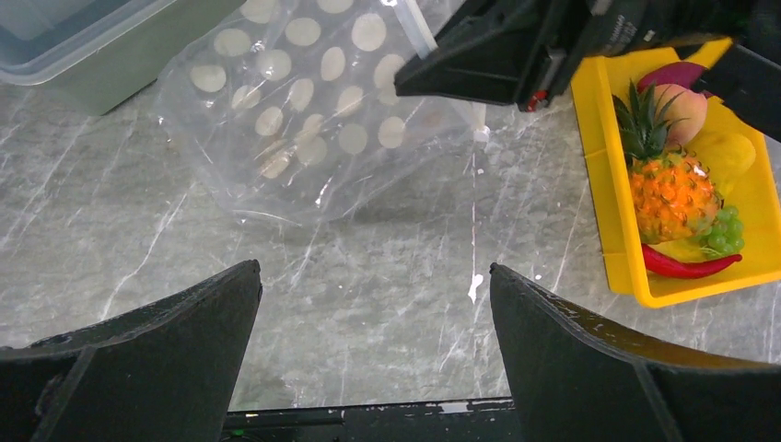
**Question:** Moving sideways at a steady speed, the pineapple would exit the picture slowest by heading which way, left or right?
**Answer:** Left

**Question:** After the wrist spins the camera 180 degrees about its viewing axis, where does the pineapple appear, left or right?
**Answer:** Left

